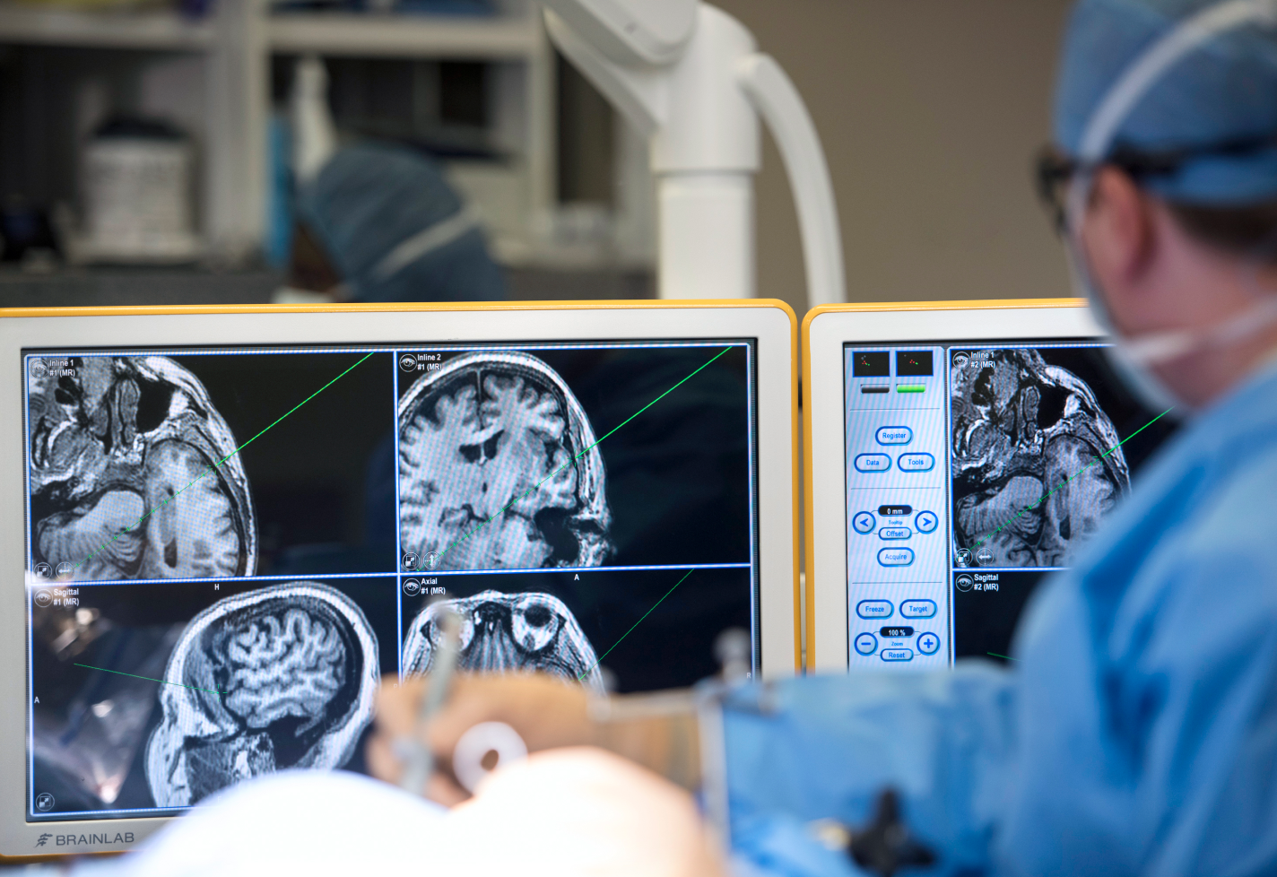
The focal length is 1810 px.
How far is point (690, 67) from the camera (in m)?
1.395
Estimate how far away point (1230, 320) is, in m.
0.908
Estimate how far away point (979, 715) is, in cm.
99.1
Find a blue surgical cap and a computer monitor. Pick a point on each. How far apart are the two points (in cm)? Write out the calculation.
Blue surgical cap: at (397, 229), depth ≈ 218.3 cm
Computer monitor: at (953, 470), depth ≈ 124.5 cm
Offset in the image plane ≈ 57.7 cm
Depth offset = 218.3 - 124.5 = 93.8 cm
Straight-line distance = sqrt(offset in the image plane^2 + depth offset^2) = sqrt(57.7^2 + 93.8^2) = 110.1 cm
